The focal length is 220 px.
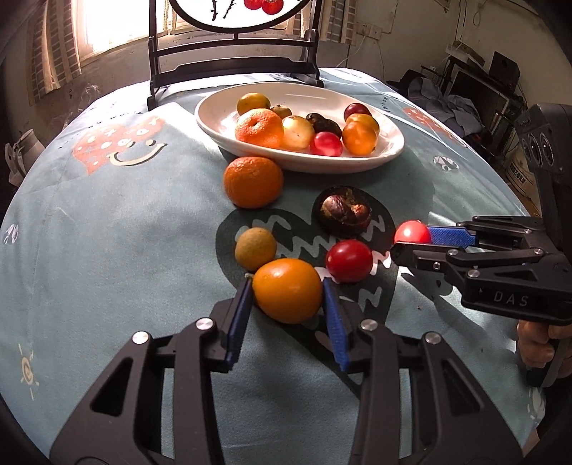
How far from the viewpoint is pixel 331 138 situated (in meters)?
0.190

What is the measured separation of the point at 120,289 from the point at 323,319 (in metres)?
0.137

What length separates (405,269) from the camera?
15.1 centimetres

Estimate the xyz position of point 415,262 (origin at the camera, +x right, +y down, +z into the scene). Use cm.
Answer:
(8.3, 2.3, 12.3)

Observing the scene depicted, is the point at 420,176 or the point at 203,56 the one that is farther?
the point at 203,56

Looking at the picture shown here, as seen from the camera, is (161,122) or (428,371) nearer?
(428,371)

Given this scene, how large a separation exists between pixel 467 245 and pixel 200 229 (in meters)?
0.203

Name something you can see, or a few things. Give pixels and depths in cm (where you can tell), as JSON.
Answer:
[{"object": "mandarin", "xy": [253, 181], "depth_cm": 15.1}, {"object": "red cherry tomato", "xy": [349, 261], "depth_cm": 12.8}, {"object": "light blue patterned cloth", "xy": [107, 250], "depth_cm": 12.8}, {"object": "dark wooden stand", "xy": [232, 68], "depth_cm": 36.8}, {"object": "white oval plate", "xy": [390, 150]}, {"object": "small brownish-green fruit", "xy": [256, 249], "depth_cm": 13.0}]

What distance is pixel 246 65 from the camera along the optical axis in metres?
0.373

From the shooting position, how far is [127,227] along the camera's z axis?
5.69 inches

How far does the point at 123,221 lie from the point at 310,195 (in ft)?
0.536

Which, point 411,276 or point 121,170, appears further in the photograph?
point 121,170

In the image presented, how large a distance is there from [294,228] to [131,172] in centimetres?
18.0

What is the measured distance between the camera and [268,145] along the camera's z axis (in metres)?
0.181

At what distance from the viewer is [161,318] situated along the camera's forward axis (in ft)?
0.361

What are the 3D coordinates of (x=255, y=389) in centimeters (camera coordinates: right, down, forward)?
(-1.6, 8.7, 9.3)

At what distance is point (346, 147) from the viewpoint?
216 mm

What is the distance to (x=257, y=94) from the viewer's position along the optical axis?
231 millimetres
